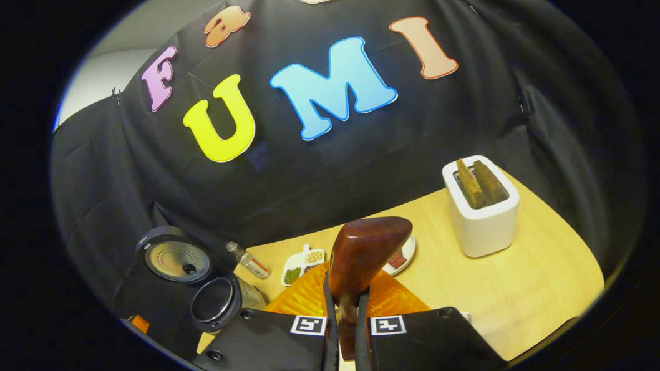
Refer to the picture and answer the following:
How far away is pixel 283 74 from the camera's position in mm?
561

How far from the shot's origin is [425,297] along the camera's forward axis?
0.320 m

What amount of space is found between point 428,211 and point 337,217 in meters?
0.358

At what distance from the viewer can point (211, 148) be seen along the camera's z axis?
674mm

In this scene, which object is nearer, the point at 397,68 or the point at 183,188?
the point at 397,68

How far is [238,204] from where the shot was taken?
78.7 centimetres

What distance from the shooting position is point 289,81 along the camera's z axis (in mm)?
572

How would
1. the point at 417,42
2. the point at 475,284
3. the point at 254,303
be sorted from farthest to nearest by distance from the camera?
1. the point at 417,42
2. the point at 254,303
3. the point at 475,284

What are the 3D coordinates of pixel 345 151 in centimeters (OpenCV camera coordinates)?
(5.1, -12.9, 66.5)

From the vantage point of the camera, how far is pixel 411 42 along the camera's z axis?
0.476 m

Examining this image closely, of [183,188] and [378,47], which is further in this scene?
[183,188]

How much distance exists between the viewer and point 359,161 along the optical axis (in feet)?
2.219

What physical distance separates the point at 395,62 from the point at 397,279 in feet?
2.394

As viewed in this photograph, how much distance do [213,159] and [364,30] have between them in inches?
30.71

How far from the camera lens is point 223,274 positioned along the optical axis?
473 millimetres

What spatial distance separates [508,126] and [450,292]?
73.3 centimetres

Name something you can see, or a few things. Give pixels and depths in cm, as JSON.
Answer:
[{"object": "small bottle", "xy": [248, 260], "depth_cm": 58.0}, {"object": "spoon", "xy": [365, 248], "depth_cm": 7.6}, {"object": "cooker", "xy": [214, 301], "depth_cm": 37.3}, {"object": "holder", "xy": [482, 211], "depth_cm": 26.8}]

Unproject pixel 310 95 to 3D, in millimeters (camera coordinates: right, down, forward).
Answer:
(-69, -330, 591)
